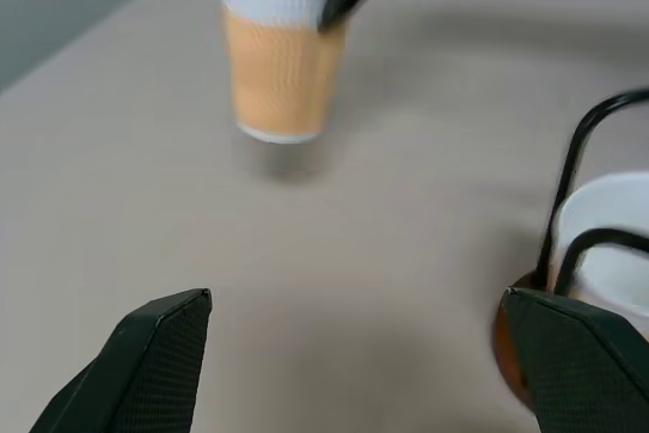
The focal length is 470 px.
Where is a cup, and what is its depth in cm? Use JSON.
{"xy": [285, 63], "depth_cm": 25.7}
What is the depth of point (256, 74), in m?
0.266
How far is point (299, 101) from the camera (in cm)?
27.6
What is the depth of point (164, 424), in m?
0.075
